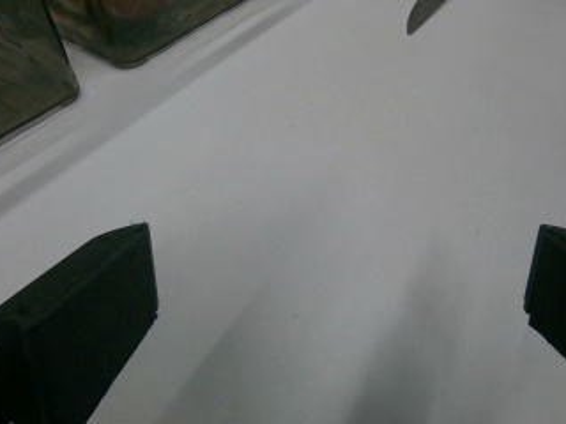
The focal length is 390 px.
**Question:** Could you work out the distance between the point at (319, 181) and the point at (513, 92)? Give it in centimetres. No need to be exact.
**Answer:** 14 centimeters

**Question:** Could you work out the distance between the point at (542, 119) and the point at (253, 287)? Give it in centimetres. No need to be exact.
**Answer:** 18 centimeters

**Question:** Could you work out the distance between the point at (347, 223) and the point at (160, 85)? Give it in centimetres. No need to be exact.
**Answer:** 12 centimeters

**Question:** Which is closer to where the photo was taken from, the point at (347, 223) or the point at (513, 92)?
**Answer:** the point at (347, 223)

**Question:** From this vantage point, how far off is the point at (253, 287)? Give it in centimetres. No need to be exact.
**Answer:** 13 centimeters

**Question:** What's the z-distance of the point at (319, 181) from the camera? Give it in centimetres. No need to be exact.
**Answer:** 17 centimeters

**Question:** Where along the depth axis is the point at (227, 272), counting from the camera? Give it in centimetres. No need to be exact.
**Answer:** 14 centimeters

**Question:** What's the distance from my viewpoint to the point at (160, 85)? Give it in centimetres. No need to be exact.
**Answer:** 20 centimeters

